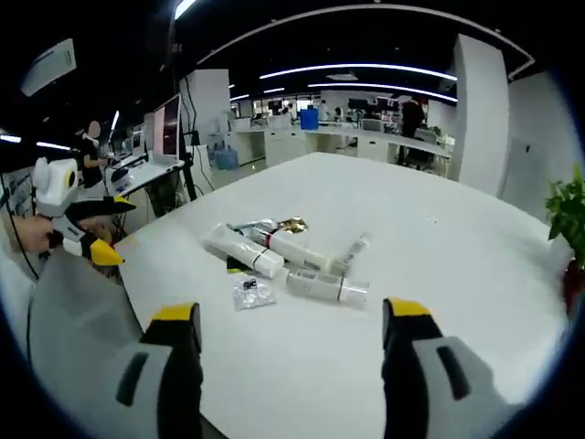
| the white bottle at (325, 287) aperture needed | 1.4 in. |
| depth to the white tube at (259, 258) | 12.1 in. |
